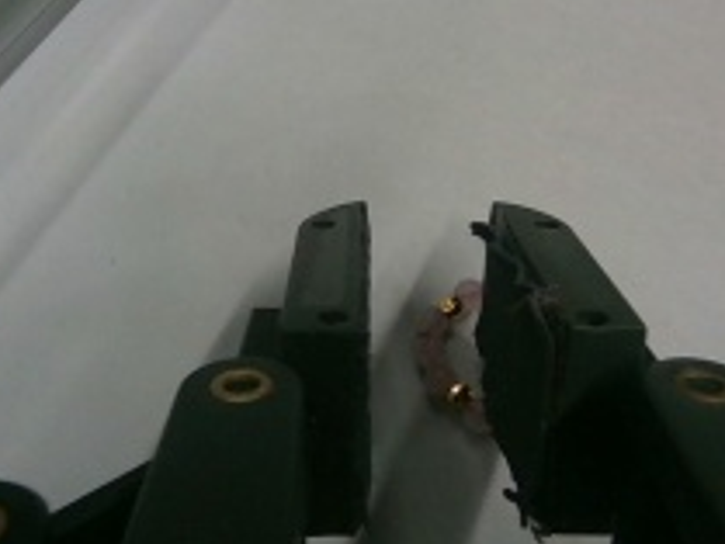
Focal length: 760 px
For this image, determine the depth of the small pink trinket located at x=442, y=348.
The camera is 111mm from the small pink trinket located at x=442, y=348.
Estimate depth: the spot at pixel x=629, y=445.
Estimated at 69mm.
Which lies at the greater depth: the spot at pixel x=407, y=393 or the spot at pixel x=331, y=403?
That's the spot at pixel x=407, y=393.
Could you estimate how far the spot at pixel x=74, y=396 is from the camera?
The depth is 106mm.
